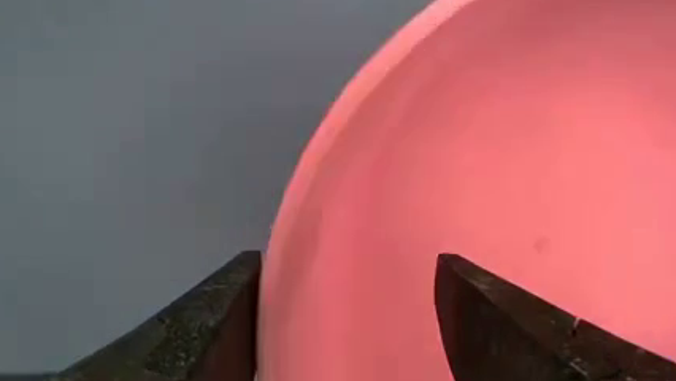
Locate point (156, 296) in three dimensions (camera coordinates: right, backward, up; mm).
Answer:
(-62, -172, -36)

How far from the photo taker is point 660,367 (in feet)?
0.21

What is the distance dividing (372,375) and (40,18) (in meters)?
0.14

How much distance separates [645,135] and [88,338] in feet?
0.59

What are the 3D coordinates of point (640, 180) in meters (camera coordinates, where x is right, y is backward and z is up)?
(0.076, -0.136, 0.003)

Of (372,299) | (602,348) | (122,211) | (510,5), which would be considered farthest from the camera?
(122,211)

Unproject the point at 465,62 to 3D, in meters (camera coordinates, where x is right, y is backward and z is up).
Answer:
(0.028, -0.117, 0.028)

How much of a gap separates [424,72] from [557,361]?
0.07 metres

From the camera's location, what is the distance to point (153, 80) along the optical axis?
0.512 feet

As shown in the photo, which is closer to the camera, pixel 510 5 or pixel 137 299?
pixel 510 5

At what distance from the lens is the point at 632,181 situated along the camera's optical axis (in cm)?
13.7

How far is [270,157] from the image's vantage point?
0.542 feet

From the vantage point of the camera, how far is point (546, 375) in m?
0.07

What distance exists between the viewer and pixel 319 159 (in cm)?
9.3

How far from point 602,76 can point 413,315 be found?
73 mm

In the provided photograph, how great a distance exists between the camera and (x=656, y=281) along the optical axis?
0.14 metres

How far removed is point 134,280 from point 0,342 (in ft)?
0.17

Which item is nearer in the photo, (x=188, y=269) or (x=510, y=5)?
(x=510, y=5)

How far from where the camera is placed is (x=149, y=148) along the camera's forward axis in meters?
0.16

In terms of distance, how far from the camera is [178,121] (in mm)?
160

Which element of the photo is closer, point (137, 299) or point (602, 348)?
point (602, 348)

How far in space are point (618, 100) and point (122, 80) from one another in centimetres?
13.7

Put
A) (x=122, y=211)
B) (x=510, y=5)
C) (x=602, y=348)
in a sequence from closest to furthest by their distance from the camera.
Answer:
(x=602, y=348) < (x=510, y=5) < (x=122, y=211)
